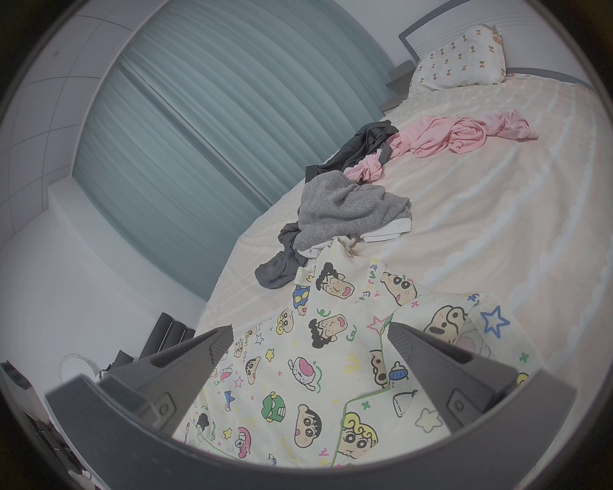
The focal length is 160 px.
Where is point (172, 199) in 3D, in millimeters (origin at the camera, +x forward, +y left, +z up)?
(1323, 1325, 451)

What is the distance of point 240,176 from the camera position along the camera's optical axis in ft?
4.289

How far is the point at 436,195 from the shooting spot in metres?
0.223

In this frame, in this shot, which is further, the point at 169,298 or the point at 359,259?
the point at 169,298

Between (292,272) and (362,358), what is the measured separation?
0.746ft

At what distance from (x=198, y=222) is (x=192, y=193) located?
301 mm

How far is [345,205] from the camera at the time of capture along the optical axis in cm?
29.1

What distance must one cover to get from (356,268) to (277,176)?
4.325ft

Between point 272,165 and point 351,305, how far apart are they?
1355 millimetres

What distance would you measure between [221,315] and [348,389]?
51.0 centimetres

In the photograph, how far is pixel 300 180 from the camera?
1.368 metres

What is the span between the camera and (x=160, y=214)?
1373 mm

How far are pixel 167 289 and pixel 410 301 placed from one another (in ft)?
8.092

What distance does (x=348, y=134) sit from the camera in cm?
120.5

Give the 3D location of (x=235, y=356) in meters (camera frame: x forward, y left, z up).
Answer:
(0.301, 0.154, -0.242)

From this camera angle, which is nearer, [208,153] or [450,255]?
[450,255]

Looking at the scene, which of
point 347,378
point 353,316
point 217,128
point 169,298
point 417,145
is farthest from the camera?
point 169,298

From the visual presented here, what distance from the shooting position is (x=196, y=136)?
42.20 inches

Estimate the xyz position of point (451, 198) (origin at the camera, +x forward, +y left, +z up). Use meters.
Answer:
(0.197, -0.222, 0.072)

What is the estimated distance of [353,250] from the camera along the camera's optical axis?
0.917 feet

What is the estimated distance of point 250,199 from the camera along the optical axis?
142.2cm

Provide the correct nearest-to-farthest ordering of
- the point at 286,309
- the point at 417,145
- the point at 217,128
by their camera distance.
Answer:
the point at 286,309
the point at 417,145
the point at 217,128

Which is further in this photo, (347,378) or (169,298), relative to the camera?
(169,298)
